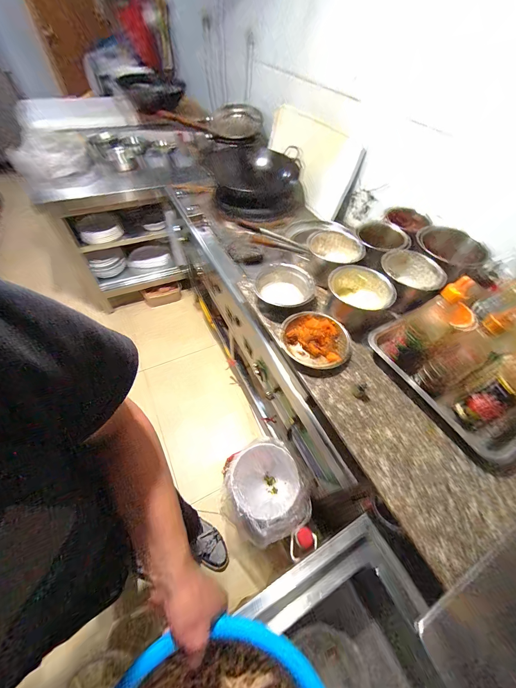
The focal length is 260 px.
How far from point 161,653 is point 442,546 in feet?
1.431

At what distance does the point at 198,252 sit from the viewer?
206.5 centimetres

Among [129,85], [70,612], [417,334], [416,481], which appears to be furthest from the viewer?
[129,85]

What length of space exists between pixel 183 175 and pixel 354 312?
6.110 feet

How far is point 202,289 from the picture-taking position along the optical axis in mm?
2051

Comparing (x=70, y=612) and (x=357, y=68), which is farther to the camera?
(x=357, y=68)

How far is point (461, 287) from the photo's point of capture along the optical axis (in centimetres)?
46.1

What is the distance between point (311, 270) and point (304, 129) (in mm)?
1155

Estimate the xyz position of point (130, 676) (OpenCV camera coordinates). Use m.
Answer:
(-0.147, 0.383, 0.294)

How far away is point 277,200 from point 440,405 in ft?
3.870

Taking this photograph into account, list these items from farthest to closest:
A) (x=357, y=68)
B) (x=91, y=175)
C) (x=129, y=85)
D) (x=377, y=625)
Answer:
1. (x=129, y=85)
2. (x=91, y=175)
3. (x=357, y=68)
4. (x=377, y=625)

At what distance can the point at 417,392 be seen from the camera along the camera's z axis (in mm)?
600

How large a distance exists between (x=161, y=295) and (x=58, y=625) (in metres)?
2.020

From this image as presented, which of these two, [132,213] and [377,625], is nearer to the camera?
[377,625]

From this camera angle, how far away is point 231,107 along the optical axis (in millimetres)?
1618

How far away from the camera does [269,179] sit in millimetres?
1333

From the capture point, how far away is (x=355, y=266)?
0.712 m

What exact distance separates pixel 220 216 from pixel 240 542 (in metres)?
1.630

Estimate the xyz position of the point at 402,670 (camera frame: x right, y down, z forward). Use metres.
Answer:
(0.328, 0.741, 0.581)

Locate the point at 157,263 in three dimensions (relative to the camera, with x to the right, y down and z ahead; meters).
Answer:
(-0.827, -0.656, 2.095)

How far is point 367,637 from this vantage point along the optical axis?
619 mm

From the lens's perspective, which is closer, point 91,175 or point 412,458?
point 412,458

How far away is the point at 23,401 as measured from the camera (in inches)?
10.35
